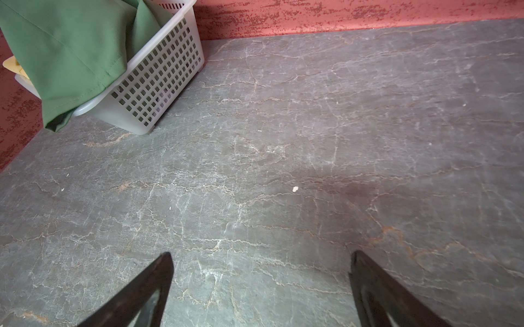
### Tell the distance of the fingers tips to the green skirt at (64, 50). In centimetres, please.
33.3 centimetres

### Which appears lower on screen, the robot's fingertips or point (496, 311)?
Point (496, 311)

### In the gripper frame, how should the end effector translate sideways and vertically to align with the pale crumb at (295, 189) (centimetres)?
Right: 4.2 centimetres, down: 3.8 centimetres

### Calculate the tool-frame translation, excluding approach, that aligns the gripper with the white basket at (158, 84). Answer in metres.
Left: 0.168 metres, up: 0.057 metres

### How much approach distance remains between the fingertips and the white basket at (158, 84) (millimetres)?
259 millimetres

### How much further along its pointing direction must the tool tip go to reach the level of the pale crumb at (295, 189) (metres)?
0.117 metres

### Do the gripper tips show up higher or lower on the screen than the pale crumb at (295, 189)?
Lower

